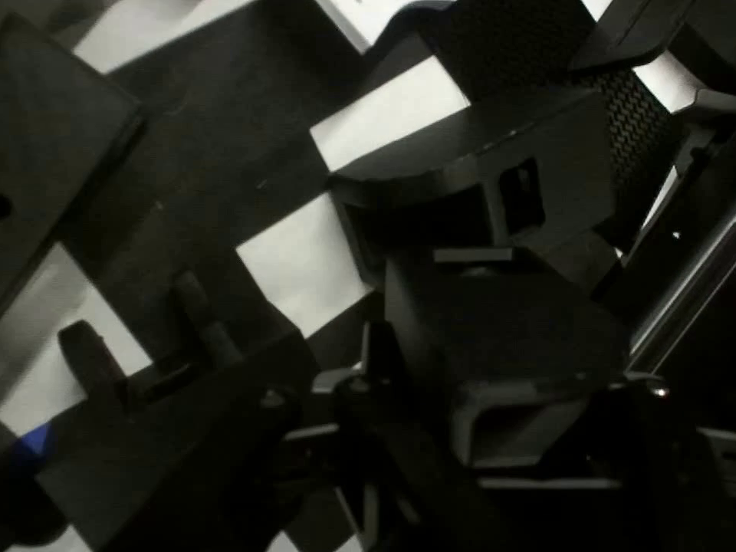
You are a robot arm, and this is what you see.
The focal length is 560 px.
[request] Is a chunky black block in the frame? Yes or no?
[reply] Yes
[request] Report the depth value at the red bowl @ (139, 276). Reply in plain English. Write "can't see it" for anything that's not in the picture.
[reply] can't see it
